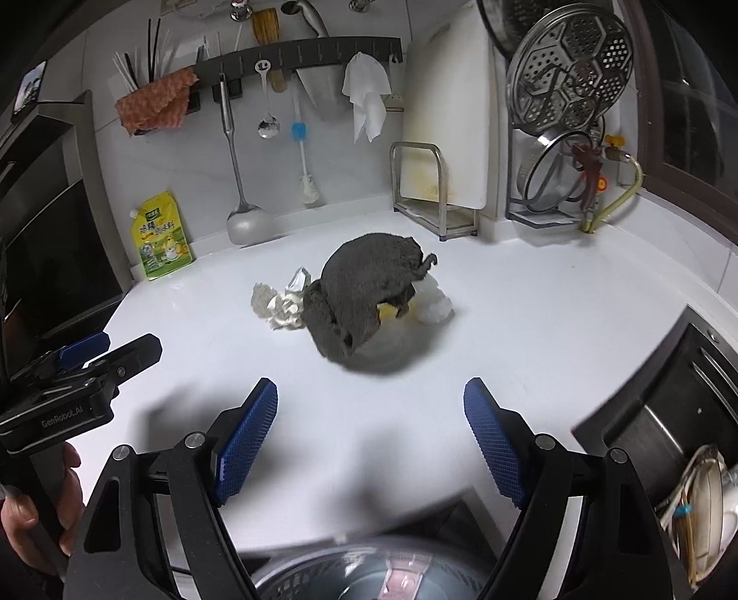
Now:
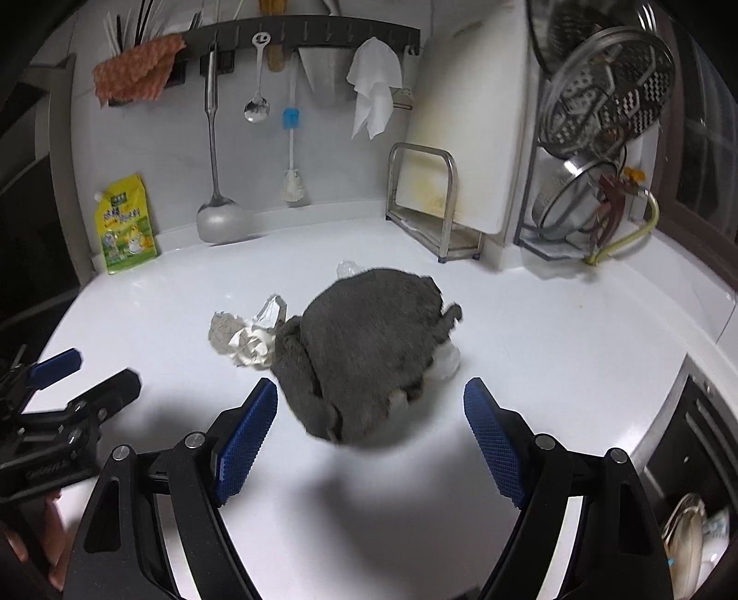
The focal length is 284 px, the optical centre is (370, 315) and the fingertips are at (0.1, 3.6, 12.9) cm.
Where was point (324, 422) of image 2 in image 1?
[340, 343]
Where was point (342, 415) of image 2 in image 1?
[351, 335]
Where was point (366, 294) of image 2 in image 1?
[362, 249]
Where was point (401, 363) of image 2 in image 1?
[386, 285]
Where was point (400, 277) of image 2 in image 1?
[387, 237]
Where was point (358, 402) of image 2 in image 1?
[361, 321]
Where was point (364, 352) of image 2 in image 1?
[361, 282]
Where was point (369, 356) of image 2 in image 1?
[365, 283]
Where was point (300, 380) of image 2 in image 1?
[322, 321]
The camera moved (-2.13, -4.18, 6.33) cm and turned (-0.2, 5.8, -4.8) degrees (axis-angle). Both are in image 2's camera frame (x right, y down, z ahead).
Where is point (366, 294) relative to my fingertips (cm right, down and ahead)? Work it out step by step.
In image 1: (362, 249)
Lens distortion: small
Corrected for the turn = (362, 249) rotated by (0.2, -5.8, 4.8) degrees = (339, 246)
Shift in y = 246 - 294 = -48 px
Pixels from centre = 246 - 315 = -69 px
Depth = (focal length × move down - pixels from centre × move ahead) / shift = (284 × (-4.18) - (-69) × 6.33) / (-48) = (-1187.12 - (-436.77)) / (-48) = -750.35 / (-48) = 15.6 cm
Right of the camera = (x - centre x) × depth / focal length = (366 - 370) × 15.6 / 284 = -0.2 cm
Down from the camera = (y - centre y) × depth / focal length = (294 - 315) × 15.6 / 284 = -1.2 cm
Offset = (right, down, depth) - fingertips = (-0.2, -1.2, 15.6) - (0.1, 3.6, 12.9) = (-0.3, -4.8, 2.7) cm
If I closed now, would that point be between the fingertips? no
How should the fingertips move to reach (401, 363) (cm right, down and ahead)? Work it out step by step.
In image 1: (386, 285)
Lens distortion: small
Corrected for the turn = (386, 285) rotated by (0.2, -5.8, 4.8) degrees = (360, 284)
Shift in y = 284 - 363 = -79 px
Pixels from centre = 284 - 315 = -31 px
Depth = (focal length × move down - pixels from centre × move ahead) / shift = (284 × (-4.18) - (-31) × 6.33) / (-79) = (-1187.12 - (-196.23)) / (-79) = -990.89 / (-79) = 12.5 cm
Right of the camera = (x - centre x) × depth / focal length = (401 - 370) × 12.5 / 284 = 1.4 cm
Down from the camera = (y - centre y) × depth / focal length = (363 - 315) × 12.5 / 284 = 2.1 cm
Offset = (right, down, depth) - fingertips = (1.4, 2.1, 12.5) - (0.1, 3.6, 12.9) = (1.3, -1.5, -0.4) cm
If I closed now, would that point be between the fingertips? maybe
